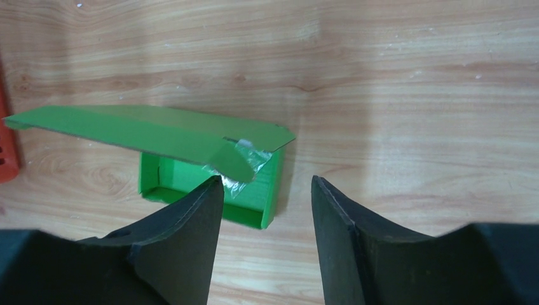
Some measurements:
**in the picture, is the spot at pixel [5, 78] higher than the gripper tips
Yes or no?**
yes

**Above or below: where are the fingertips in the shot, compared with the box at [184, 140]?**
below

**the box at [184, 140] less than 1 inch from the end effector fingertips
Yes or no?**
no

